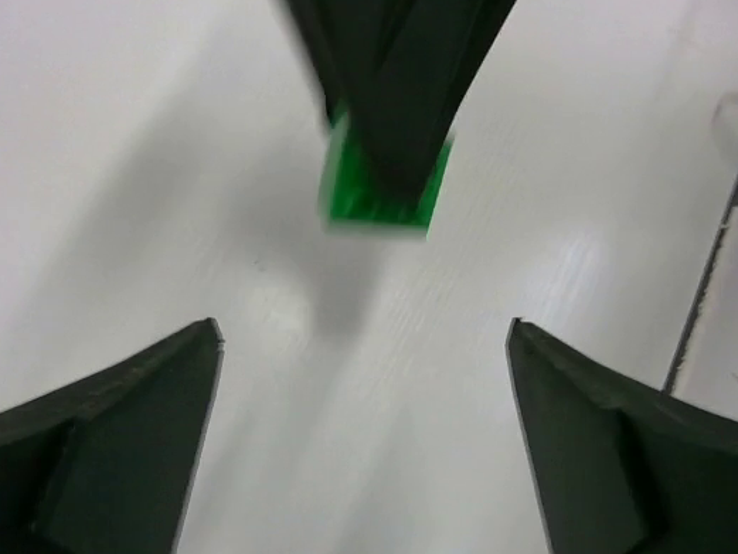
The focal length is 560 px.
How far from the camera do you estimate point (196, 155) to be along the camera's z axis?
14.49 inches

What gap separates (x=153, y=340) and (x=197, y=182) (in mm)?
105

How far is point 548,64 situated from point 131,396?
40.2cm

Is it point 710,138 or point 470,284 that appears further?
point 710,138

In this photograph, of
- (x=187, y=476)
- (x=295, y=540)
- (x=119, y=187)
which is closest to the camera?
(x=187, y=476)

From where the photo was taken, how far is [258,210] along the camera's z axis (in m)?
0.367

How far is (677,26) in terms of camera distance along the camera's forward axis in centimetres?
43.2

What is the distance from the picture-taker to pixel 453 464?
0.353m

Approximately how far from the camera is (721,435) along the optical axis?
0.231ft

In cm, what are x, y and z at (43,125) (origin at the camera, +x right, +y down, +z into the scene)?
(-21.0, -9.8, 36.0)

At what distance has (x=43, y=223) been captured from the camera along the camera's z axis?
0.349 meters

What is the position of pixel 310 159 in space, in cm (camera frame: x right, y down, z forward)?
(-3.9, -8.0, 37.7)

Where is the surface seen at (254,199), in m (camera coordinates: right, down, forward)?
(-0.076, -0.051, 0.368)

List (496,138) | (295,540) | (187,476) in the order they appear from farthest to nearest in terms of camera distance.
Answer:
(496,138) > (295,540) > (187,476)

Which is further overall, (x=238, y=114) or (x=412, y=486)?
(x=238, y=114)

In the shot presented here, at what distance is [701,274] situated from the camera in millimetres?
397

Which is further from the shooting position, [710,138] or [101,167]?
[710,138]

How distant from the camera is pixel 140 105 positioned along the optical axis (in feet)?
1.212

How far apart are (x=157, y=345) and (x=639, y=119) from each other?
1.333ft

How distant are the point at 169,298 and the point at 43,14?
0.696ft

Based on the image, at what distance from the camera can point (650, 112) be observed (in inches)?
16.36

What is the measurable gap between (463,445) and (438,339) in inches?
2.74

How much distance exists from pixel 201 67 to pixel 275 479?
27.5 cm
